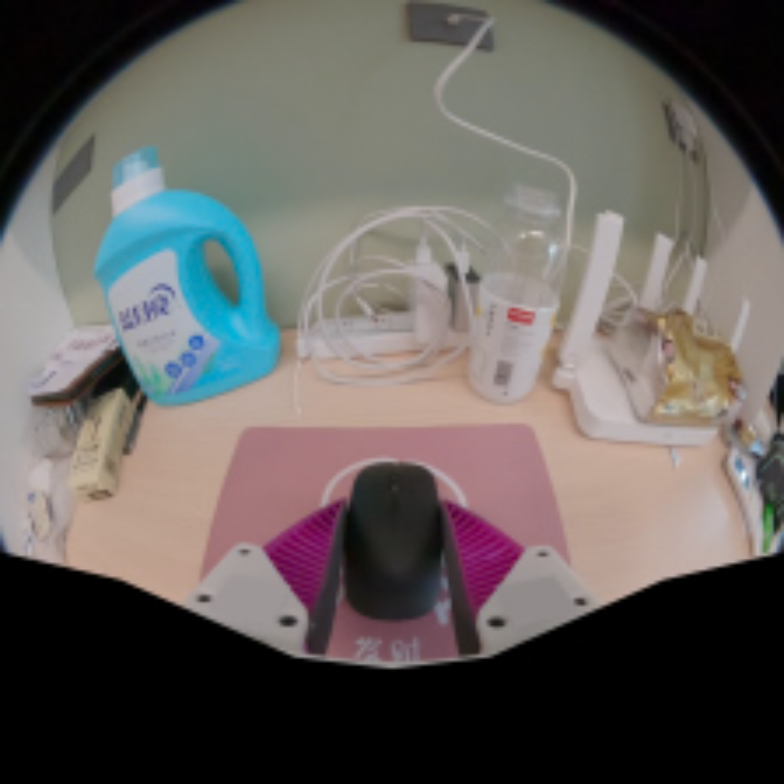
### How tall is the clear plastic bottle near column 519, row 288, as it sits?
~178 millimeters.

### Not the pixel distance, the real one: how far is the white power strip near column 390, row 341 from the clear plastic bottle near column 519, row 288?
~148 millimeters.

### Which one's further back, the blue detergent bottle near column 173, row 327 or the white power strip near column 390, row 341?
The white power strip.

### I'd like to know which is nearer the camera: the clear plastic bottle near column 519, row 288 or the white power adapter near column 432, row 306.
The clear plastic bottle.

